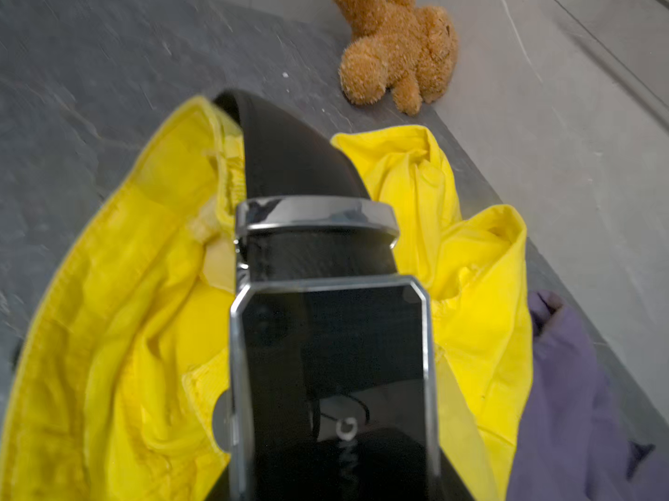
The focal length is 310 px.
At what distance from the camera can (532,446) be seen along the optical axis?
267 millimetres

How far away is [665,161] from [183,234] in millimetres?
591

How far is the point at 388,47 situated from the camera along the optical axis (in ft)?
1.629

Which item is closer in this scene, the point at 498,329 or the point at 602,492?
the point at 498,329

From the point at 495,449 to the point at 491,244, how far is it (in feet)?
0.573

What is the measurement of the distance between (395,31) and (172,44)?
328 millimetres

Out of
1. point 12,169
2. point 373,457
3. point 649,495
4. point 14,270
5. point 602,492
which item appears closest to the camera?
point 373,457

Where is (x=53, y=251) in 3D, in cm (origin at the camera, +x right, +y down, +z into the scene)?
(-18.6, 0.1, 21.3)

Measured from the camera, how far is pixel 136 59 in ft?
1.102

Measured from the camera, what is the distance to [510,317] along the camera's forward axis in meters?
0.262

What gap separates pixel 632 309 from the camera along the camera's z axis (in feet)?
1.505

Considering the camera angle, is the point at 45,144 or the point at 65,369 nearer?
the point at 65,369

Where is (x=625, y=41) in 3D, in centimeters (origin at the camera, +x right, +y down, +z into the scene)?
(40.1, -26.7, 42.5)

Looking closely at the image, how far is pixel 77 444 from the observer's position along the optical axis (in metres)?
0.149

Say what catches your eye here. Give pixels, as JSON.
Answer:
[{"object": "black belt", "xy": [292, 166]}]

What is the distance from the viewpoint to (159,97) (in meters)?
0.323

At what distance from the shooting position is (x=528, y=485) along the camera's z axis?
0.238 m
